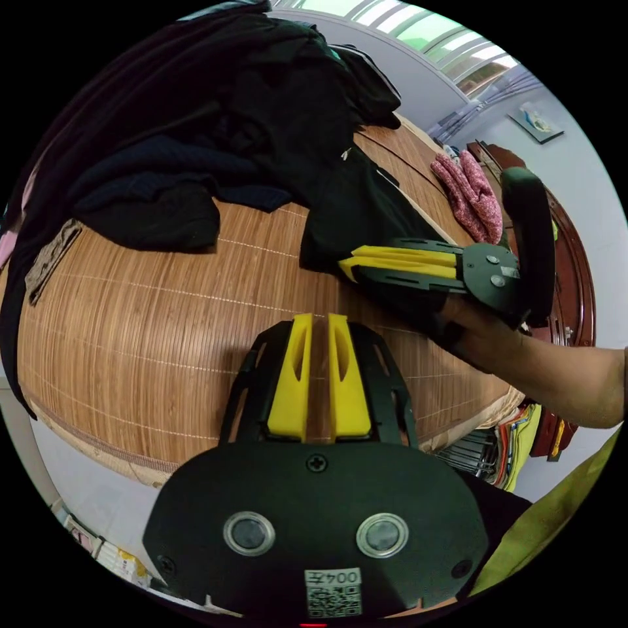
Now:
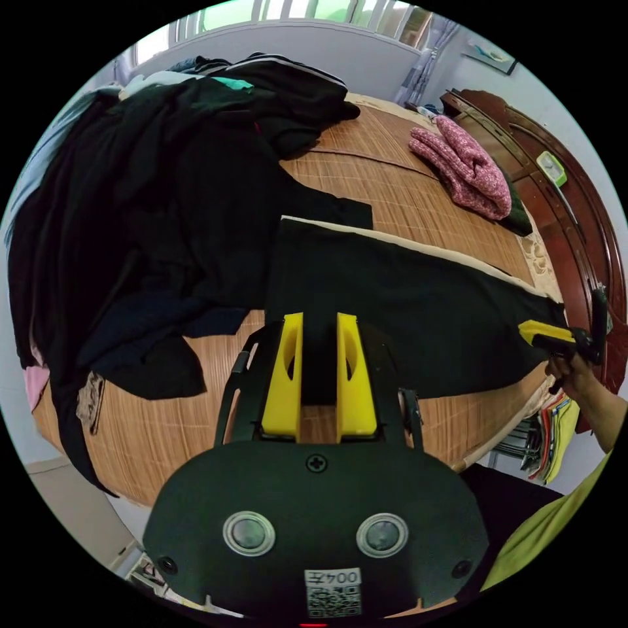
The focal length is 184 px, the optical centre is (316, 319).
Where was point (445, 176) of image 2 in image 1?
[453, 196]
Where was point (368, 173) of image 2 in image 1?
[398, 166]
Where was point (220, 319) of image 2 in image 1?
[262, 194]
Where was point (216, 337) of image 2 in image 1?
[248, 209]
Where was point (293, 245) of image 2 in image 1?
[341, 175]
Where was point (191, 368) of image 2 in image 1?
[214, 218]
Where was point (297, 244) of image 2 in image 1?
[344, 175]
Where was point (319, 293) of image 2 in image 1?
[355, 214]
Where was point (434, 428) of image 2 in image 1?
[429, 379]
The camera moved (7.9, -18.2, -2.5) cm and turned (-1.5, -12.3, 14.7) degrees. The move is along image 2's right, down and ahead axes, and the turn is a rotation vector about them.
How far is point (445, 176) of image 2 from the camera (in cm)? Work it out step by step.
Match in image 1: (453, 196)
Lens distortion: too large to triangulate
Estimated depth ≈ 45.0 cm
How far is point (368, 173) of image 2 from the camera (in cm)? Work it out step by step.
Match in image 1: (398, 166)
Lens distortion: too large to triangulate
Estimated depth ≈ 42.2 cm
